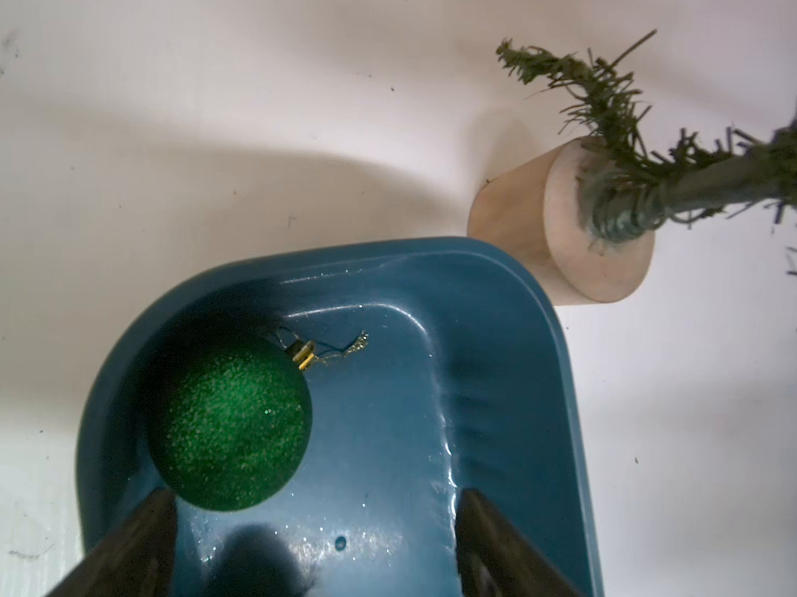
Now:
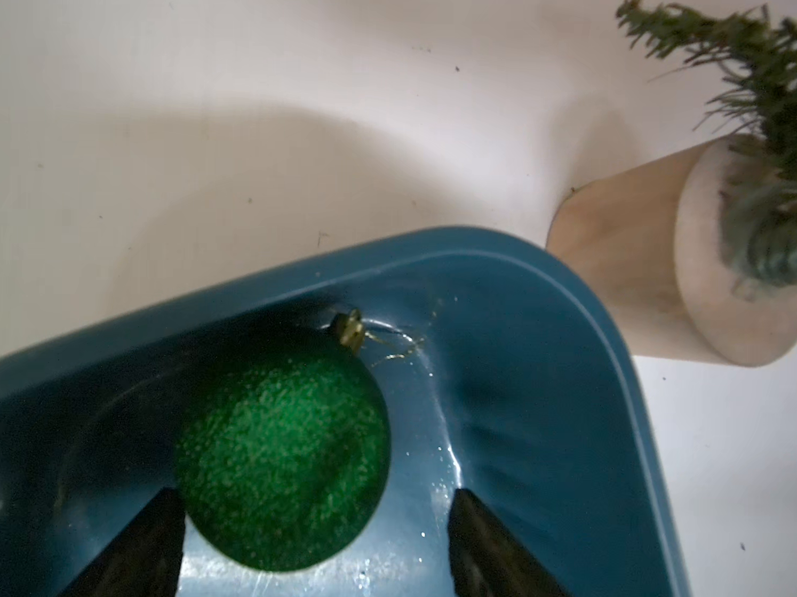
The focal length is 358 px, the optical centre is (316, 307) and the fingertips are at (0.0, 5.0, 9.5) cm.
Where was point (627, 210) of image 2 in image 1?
[516, 193]
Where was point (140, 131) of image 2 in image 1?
[148, 142]
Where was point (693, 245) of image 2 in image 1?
[558, 216]
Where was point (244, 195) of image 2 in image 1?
[230, 191]
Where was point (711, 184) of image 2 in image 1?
[569, 171]
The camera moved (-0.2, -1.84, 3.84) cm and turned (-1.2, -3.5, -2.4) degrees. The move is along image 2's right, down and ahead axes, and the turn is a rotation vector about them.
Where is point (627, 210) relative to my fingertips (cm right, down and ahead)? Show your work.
Match in image 1: (516, 193)
Lens distortion: small
With the camera's turn undone = (516, 193) rotated by (1.2, 3.5, 2.4) degrees = (552, 190)
Disparity in x = 552 - 627 = -75 px
Pixels from centre = 552 - 316 = 236 px
Depth = (focal length * move right - pixels from centre * move ahead) / disparity = (358 * (-0.2) - 236 * 3.84) / (-75) = (-71.6 - 906.24) / (-75) = -977.84 / (-75) = 13.0 cm
Right of the camera ≈ 11.3 cm
Down from the camera ≈ -3.3 cm
Offset = (right, down, depth) - fingertips = (11.3, -3.3, 13.0) - (0.0, 5.0, 9.5) = (11.3, -8.3, 3.5) cm
Would the fingertips close on that exact spot? no
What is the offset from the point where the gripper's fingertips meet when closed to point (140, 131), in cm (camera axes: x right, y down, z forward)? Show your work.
Match in image 1: (148, 142)
Lens distortion: small
With the camera's turn undone = (148, 142) rotated by (1.2, 3.5, 2.4) degrees = (179, 131)
Disparity in x = 179 - 140 = 39 px
Pixels from centre = 179 - 316 = -137 px
Depth = (focal length * move right - pixels from centre * move ahead) / disparity = (358 * (-0.2) - (-137) * 3.84) / 39 = (-71.6 - (-526.08)) / 39 = 454.48 / 39 = 11.7 cm
Right of the camera ≈ -5.7 cm
Down from the camera ≈ -5.4 cm
Offset = (right, down, depth) - fingertips = (-5.7, -5.4, 11.7) - (0.0, 5.0, 9.5) = (-5.7, -10.4, 2.2) cm
Would the fingertips close on that exact spot? no
